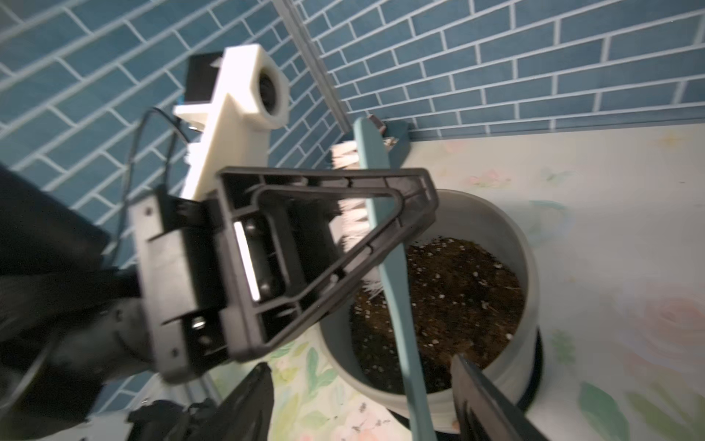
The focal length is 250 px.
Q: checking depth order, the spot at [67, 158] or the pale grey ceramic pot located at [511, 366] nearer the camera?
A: The pale grey ceramic pot located at [511, 366].
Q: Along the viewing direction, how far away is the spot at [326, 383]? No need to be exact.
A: Approximately 15 inches.
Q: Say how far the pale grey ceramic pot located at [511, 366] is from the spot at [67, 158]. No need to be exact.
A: Approximately 27 inches.
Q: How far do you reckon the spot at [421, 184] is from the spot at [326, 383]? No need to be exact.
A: Approximately 15 inches.
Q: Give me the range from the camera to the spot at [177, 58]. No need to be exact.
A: Approximately 20 inches.
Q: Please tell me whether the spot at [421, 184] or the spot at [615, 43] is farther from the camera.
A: The spot at [615, 43].
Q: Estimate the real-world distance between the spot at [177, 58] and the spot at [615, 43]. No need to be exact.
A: Approximately 31 inches.
